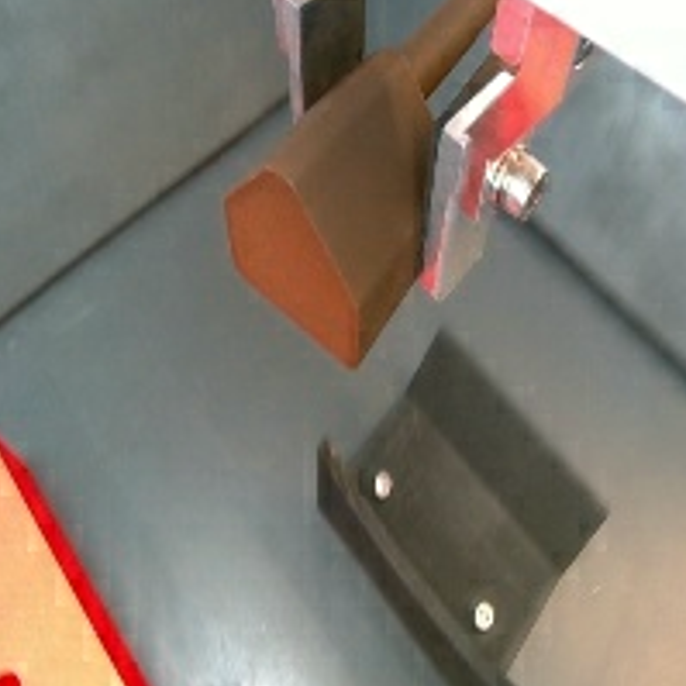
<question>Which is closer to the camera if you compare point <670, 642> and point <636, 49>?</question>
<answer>point <636, 49></answer>
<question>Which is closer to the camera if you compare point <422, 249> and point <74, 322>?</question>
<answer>point <422, 249></answer>
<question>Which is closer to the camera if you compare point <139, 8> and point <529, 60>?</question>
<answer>point <529, 60></answer>
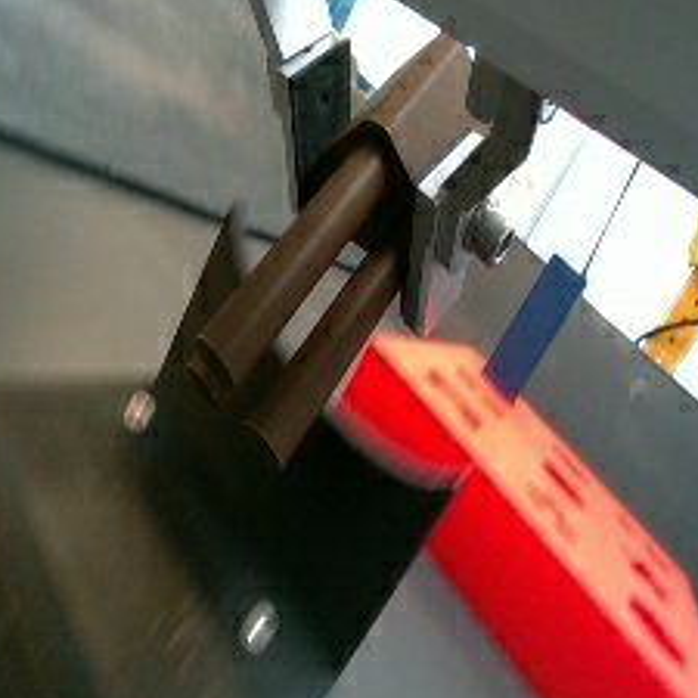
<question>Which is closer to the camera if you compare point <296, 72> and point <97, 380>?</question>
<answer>point <296, 72></answer>
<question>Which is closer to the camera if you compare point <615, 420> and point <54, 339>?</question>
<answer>point <54, 339></answer>
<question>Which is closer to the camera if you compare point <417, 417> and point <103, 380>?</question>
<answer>point <103, 380></answer>
